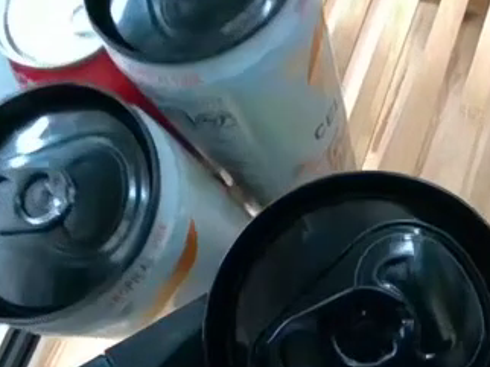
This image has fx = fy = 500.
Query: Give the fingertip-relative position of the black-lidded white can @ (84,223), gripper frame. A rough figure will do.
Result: 6 cm to the left / 2 cm up / 0 cm back
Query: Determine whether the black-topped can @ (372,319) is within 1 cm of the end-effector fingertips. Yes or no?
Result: no
